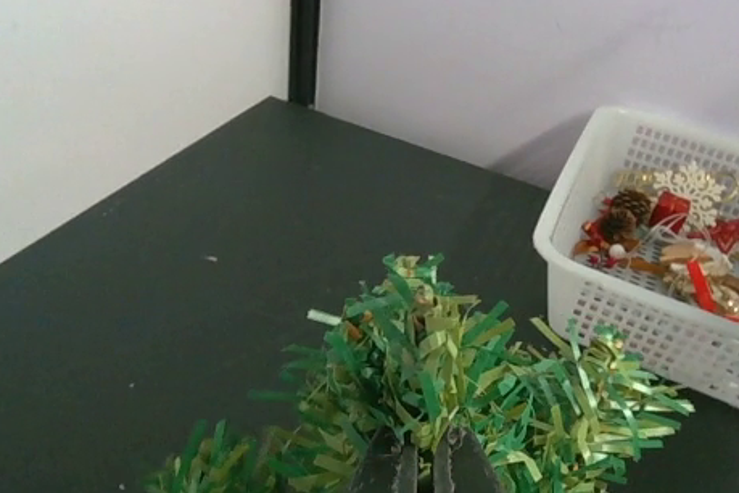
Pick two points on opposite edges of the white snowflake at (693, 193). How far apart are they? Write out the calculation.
Real size ≈ 7.1 cm
Edge pixels: (675, 171), (716, 219)
Size in pixels = √((716 − 675)² + (219 − 171)²) = 63 px
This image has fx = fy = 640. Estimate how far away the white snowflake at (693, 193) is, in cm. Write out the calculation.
Distance from the camera = focal length × real size / size in pixels = 640 × 7.1 / 63 = 72.1 cm
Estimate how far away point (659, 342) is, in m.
0.506
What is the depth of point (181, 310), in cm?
52.5
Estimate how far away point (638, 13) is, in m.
0.685
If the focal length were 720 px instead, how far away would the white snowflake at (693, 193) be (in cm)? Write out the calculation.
Distance from the camera = focal length × real size / size in pixels = 720 × 7.1 / 63 = 81.1 cm
